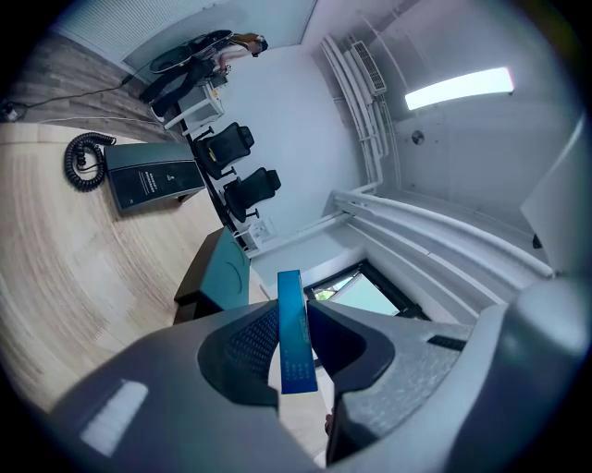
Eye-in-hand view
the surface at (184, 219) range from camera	0.31 m
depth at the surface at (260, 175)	2.03 m
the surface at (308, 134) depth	2.06 m
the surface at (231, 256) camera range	0.35 m
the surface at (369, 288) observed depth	1.61 m
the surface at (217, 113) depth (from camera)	1.60 m
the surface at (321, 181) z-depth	2.42 m
